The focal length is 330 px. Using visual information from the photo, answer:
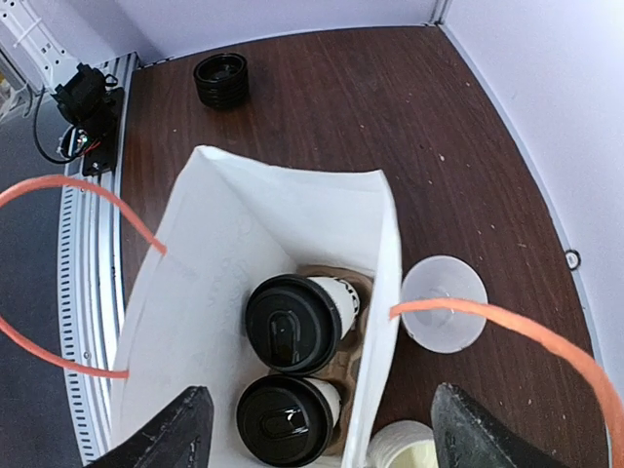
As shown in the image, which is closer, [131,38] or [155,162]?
[155,162]

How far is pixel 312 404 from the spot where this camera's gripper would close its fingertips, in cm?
14.9

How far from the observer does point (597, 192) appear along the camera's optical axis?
15.62 inches

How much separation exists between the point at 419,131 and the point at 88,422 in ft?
2.288

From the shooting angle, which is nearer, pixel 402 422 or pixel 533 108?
pixel 402 422

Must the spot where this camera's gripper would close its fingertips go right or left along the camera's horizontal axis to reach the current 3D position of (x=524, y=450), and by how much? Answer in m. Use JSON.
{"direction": "right", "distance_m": 0.044}

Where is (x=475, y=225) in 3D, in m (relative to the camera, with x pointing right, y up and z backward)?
(0.243, 0.009, -0.469)

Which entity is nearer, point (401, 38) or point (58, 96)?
point (58, 96)

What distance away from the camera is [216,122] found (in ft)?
1.699

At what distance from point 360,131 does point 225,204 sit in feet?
1.168

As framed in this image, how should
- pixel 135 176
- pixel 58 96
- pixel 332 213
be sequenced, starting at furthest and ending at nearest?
pixel 135 176
pixel 58 96
pixel 332 213

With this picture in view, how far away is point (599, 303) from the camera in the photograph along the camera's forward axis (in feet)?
1.369

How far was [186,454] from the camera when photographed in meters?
0.076

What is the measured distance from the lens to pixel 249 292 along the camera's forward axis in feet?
0.833

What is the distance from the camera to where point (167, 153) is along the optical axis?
0.494 m

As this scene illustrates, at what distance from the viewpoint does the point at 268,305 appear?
23.5 centimetres

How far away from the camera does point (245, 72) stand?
1.564 feet

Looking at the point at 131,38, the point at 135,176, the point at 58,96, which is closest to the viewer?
the point at 58,96

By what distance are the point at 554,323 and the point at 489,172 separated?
0.898 ft

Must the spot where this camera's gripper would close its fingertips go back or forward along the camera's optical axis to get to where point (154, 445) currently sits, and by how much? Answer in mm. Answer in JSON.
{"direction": "back", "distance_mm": 32}

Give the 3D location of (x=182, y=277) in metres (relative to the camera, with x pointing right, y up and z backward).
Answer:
(-0.083, -0.028, -0.193)

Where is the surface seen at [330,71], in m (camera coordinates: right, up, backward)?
(0.024, 0.297, -0.566)

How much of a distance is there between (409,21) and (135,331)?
0.831 meters

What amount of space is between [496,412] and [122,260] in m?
0.587

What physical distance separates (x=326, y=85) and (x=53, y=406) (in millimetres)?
705

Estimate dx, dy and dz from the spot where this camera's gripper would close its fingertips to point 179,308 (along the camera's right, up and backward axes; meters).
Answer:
(-0.087, 0.007, -0.098)

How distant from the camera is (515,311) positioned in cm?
42.4
